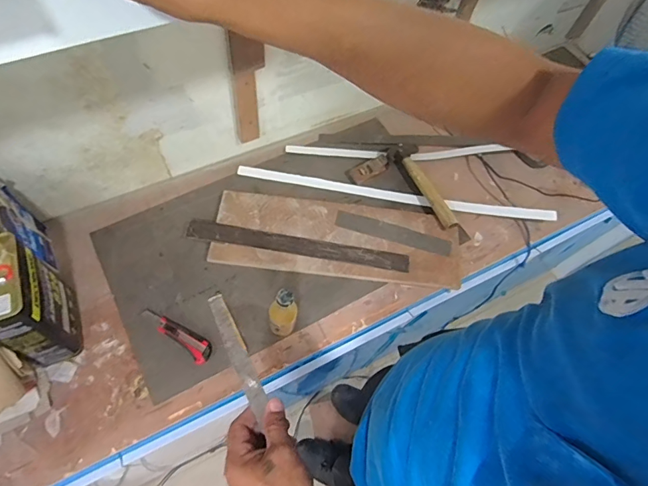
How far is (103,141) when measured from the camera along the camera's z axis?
2.944 ft

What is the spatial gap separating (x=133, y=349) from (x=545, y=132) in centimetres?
86.6

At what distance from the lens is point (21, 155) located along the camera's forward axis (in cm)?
82.3

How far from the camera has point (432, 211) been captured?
110.6 centimetres

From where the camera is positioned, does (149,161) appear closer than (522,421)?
No

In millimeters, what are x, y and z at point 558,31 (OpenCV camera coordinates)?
(728, -658, 1329)

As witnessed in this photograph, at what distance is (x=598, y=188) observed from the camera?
308mm

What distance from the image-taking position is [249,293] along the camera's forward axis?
971 mm

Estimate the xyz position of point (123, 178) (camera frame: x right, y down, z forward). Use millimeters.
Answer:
(-490, -158, 1016)

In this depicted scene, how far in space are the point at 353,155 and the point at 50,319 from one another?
0.819m

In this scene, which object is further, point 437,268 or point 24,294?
point 437,268

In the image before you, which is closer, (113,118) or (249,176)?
(113,118)

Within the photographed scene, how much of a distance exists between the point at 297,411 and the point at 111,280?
88.5 centimetres

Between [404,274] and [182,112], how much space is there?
0.638 metres

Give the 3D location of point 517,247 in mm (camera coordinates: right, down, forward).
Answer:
(500, 11, 1105)

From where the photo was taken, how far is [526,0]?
1223mm

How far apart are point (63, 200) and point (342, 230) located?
0.670 m

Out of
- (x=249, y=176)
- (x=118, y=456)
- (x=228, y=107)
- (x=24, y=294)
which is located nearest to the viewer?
(x=24, y=294)

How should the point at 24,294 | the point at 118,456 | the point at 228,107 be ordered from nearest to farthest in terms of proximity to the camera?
the point at 24,294 < the point at 118,456 < the point at 228,107

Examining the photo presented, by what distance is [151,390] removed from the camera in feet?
2.827

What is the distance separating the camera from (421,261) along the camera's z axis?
1.042m

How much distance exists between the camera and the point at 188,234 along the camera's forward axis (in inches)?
39.91

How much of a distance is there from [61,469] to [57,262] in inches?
16.83
